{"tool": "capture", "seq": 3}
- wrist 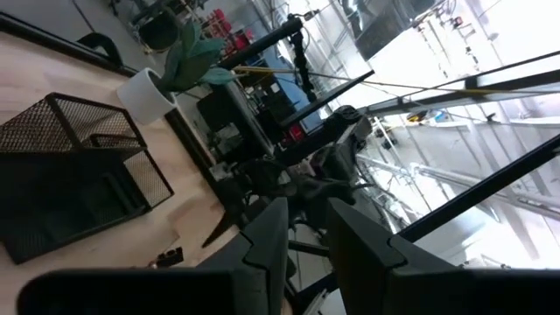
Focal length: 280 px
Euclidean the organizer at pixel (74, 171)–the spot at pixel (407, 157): 16.1 feet
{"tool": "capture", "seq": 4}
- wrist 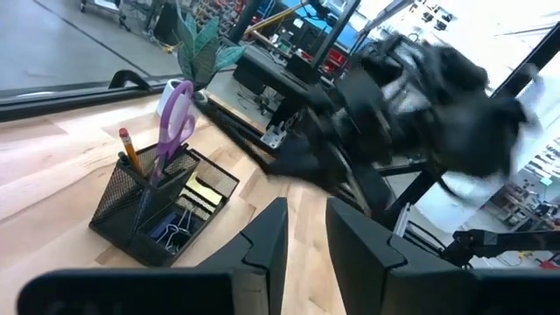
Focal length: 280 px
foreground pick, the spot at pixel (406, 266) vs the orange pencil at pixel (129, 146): the spot at pixel (406, 266)
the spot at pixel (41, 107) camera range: 1.4 feet
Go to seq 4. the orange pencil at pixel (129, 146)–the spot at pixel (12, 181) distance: 0.5 feet
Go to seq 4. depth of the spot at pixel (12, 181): 1.1 feet
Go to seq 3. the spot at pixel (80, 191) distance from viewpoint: 1.0 feet
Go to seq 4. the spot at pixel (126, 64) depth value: 10.2 feet
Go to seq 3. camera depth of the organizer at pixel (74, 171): 0.9 feet
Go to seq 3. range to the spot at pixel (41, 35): 1.4 feet
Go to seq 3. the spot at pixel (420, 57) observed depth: 11.5 feet
